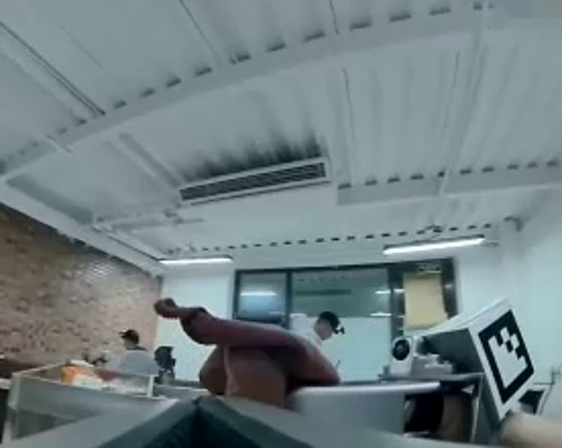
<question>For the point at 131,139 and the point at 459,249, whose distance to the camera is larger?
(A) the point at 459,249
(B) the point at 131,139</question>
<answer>(A)</answer>
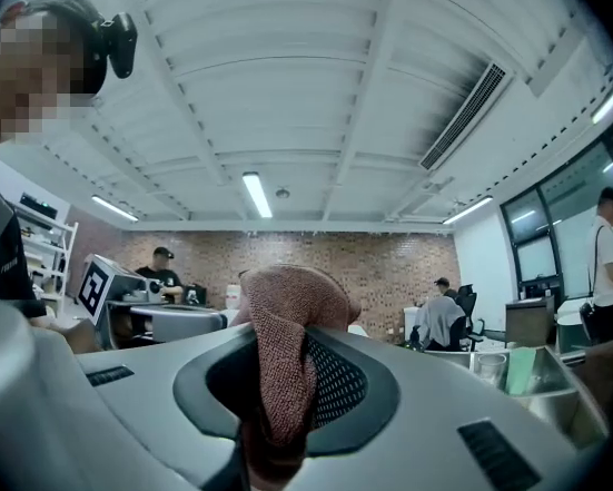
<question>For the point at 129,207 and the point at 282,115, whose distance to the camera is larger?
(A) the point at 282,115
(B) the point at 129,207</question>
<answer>(B)</answer>
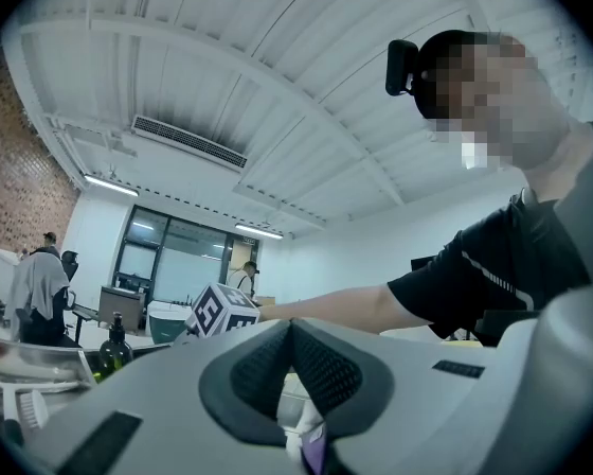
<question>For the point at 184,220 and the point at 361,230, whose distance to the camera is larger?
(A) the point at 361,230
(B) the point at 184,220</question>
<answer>(B)</answer>
